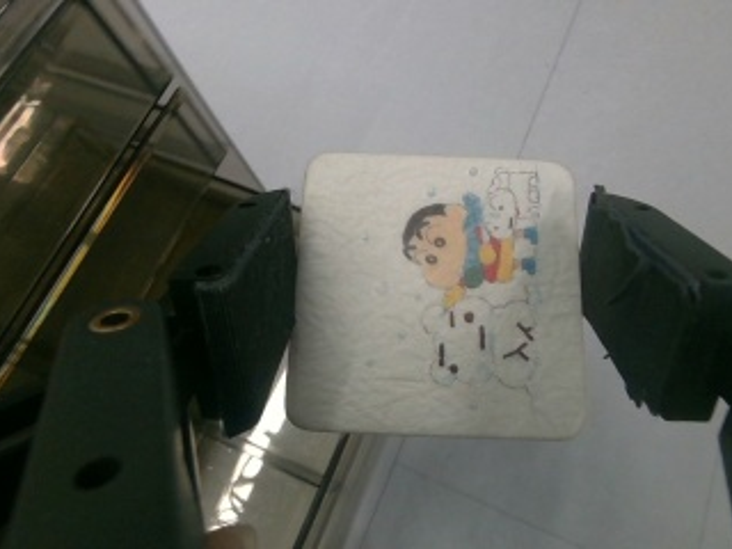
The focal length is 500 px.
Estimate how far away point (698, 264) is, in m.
0.071
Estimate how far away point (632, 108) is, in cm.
19.5
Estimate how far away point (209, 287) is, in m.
0.065
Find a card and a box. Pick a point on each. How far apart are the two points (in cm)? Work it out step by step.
Card: pixel (440, 296), depth ≈ 8.9 cm
Box: pixel (46, 181), depth ≈ 10.8 cm
Gap in the image plane ≈ 8.8 cm
Depth gap = 10.8 - 8.9 = 1.9 cm
Total distance = sqrt(gap in the image plane^2 + depth gap^2) = sqrt(8.8^2 + 1.9^2) = 9.0 cm
